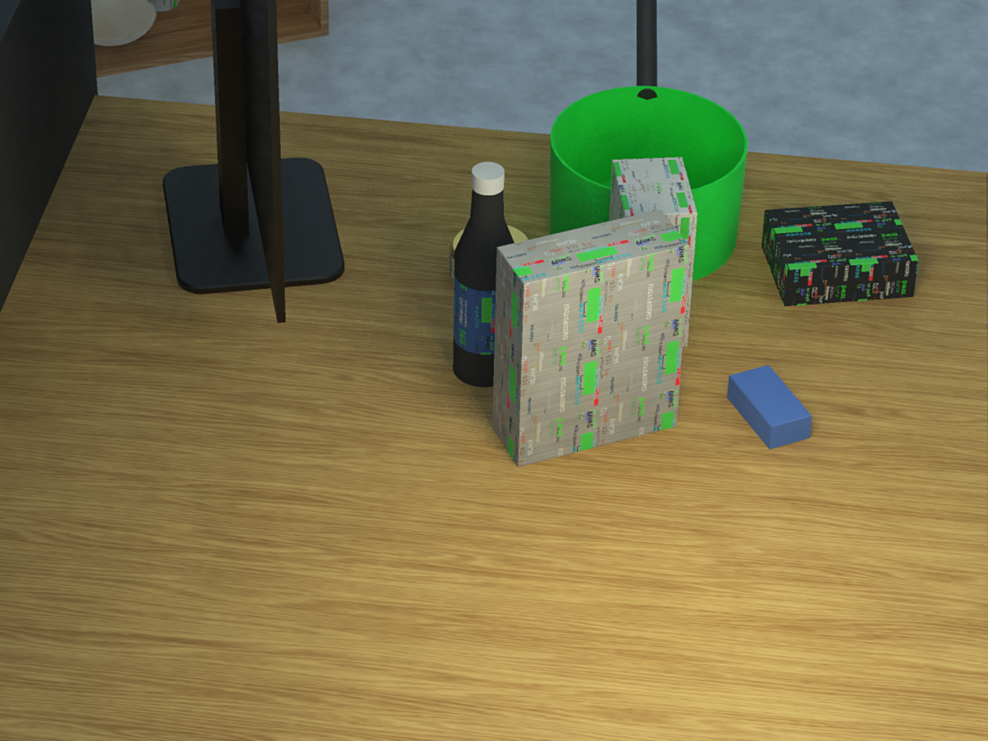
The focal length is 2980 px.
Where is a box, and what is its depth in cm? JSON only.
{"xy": [589, 336], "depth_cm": 272.0}
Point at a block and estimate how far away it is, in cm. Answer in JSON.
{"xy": [769, 407], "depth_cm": 281.3}
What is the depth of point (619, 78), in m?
4.794
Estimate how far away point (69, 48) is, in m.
3.137
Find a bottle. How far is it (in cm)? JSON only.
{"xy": [478, 277], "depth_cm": 279.7}
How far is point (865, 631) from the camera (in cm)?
261.4
